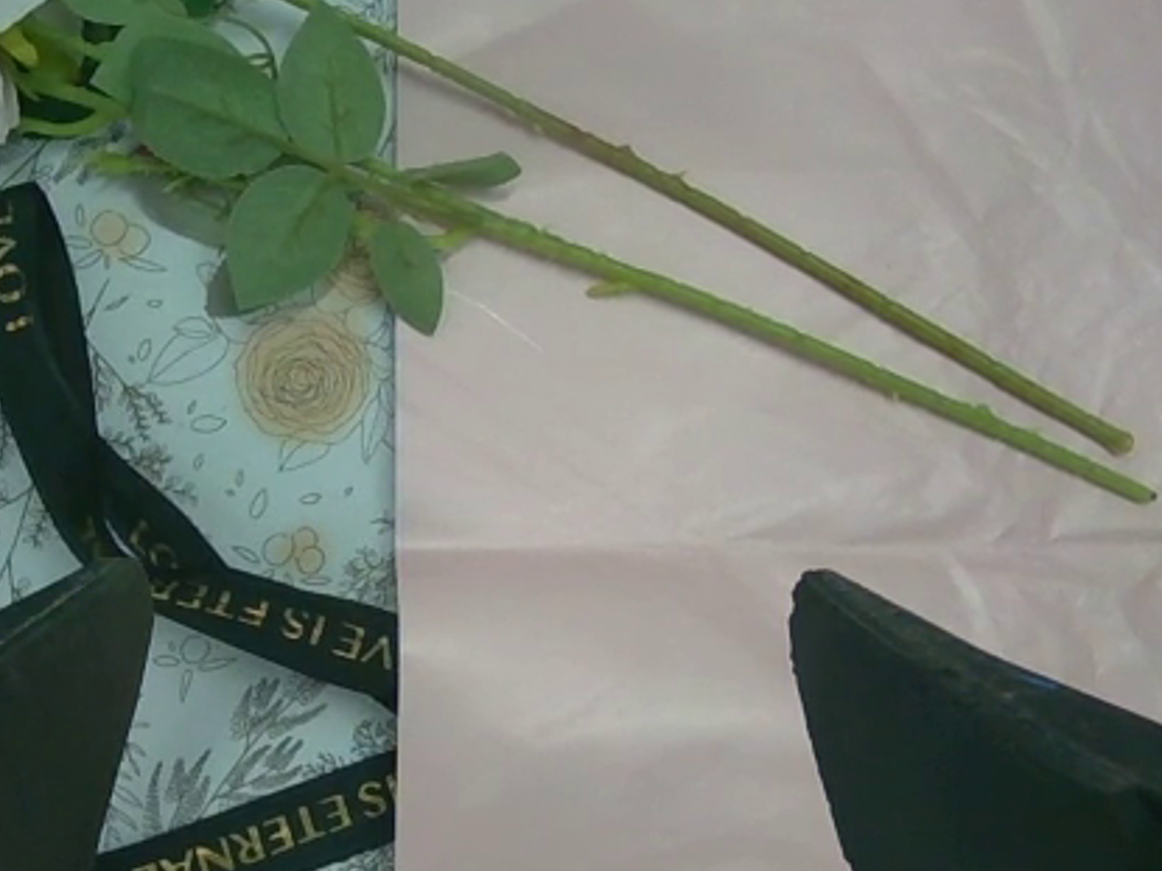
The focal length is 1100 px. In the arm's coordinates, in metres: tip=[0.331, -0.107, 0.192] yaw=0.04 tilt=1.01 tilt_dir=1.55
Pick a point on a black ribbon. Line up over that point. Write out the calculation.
Black ribbon: at (9, 267)
Spot straight below the gripper: (421, 594)
Offset right in the image ≈ -0.111 m
Offset up in the image ≈ 0.084 m
Image right, in the arm's axes = (cos(yaw), sin(yaw)) = (cos(0.04), sin(0.04)) = (0.999, 0.040)
Image up, in the arm's axes = (-sin(yaw), cos(yaw)) = (-0.040, 0.999)
Move = offset right × image right + offset up × image up = -0.111 × (0.999, 0.040) + 0.084 × (-0.040, 0.999) = (-0.114, 0.079) m
New position = tip + move = (0.331, -0.107) + (-0.114, 0.079) = (0.217, -0.028) m
Distance to move = √((-0.114)² + 0.079²) = 0.139 m
Lined up before the move (within 0.02 m)? 0.139 ≥ 0.02, so no
